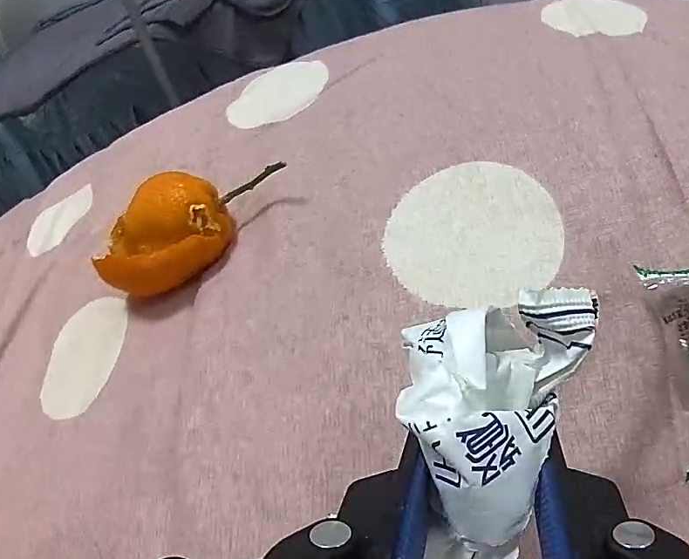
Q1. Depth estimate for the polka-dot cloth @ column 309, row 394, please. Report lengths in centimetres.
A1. 17.9 cm from the camera.

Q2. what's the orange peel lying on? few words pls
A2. a pink cloth with white spots

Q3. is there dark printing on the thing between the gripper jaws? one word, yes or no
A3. yes

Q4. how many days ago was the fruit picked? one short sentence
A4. Can't tell from a photo when it was picked.

